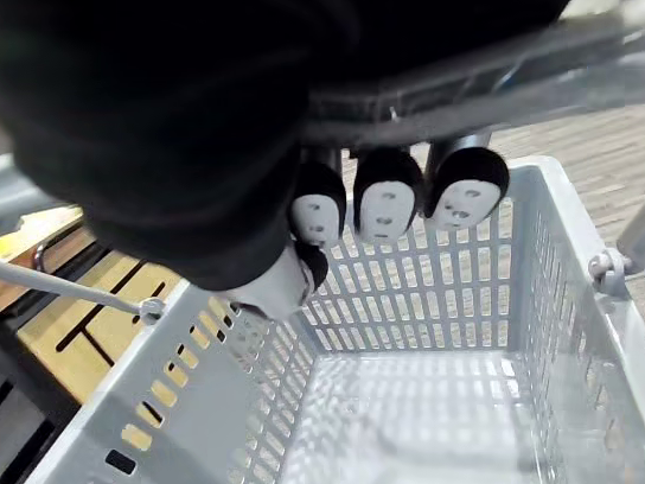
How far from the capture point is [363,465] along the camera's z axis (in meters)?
0.318

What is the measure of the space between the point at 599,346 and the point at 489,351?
0.759 feet

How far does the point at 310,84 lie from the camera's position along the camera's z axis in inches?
2.59

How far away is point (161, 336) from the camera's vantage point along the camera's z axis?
0.235m

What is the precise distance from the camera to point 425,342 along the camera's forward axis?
36.9cm

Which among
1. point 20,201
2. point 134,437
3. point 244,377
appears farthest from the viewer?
point 244,377

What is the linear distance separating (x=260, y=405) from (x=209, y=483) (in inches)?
2.91

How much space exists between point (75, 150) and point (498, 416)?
0.358m

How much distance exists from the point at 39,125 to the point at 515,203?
0.284m

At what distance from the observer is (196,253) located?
68mm

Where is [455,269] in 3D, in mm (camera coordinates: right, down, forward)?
(117, 25, 319)

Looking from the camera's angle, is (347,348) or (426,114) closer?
(426,114)

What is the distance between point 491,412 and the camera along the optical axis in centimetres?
31.2

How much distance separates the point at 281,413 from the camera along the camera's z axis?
33.6 centimetres

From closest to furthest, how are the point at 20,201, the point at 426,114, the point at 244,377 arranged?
the point at 426,114, the point at 20,201, the point at 244,377

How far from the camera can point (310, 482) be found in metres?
0.324

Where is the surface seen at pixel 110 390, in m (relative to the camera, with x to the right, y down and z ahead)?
(-0.119, 0.084, 0.195)

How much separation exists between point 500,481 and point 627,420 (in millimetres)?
215

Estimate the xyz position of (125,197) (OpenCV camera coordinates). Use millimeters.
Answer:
(-31, -7, 56)

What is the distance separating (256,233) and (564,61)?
0.058 metres

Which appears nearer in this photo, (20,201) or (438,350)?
(20,201)

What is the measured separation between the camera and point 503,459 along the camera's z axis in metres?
0.285

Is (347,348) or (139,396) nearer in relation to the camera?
(139,396)
